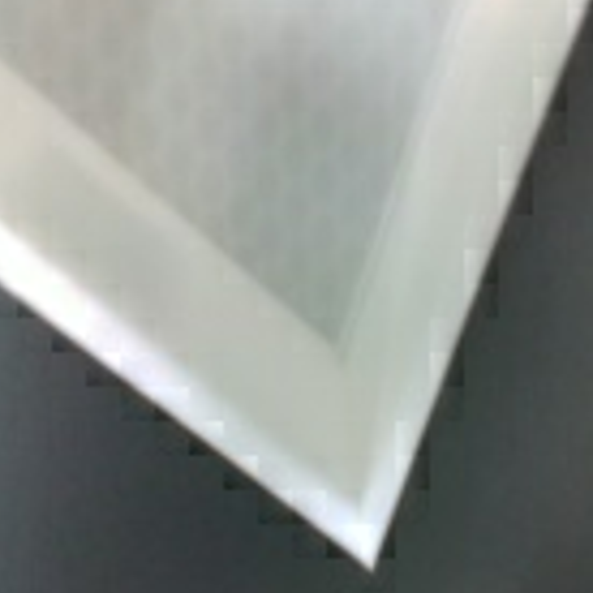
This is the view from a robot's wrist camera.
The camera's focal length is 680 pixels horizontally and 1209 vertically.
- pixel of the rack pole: rack pole not visible
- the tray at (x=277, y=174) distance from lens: 0.14m
